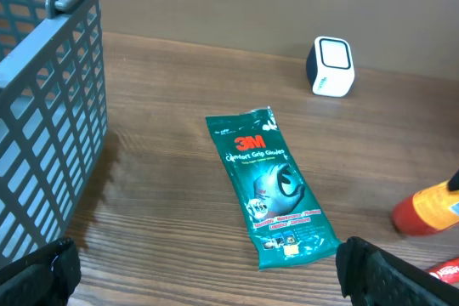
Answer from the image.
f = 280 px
Query: Approach-axis distance from fingertips to the bottle, please. Measure in inches. Leave out the unit.
Result: 8.8
Query: How far is the teal pack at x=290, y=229 from where the fingertips are (inches)? Leave out the unit.
Result: 13.0
Query: Left or right: where is the bottle relative to the jaws?
Result: right
